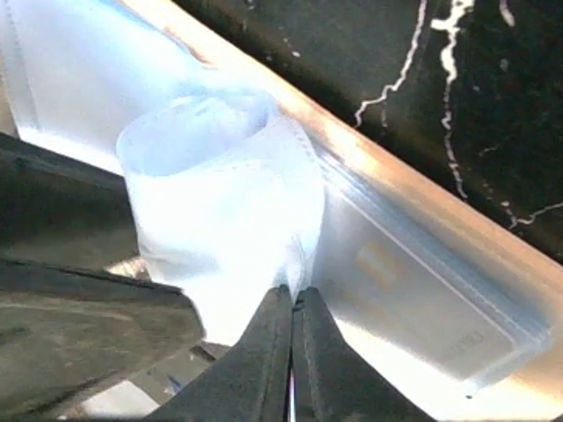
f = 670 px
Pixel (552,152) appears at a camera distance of 4 inches.
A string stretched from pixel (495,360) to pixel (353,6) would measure 3 inches.
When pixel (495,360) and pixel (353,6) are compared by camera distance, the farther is pixel (495,360).
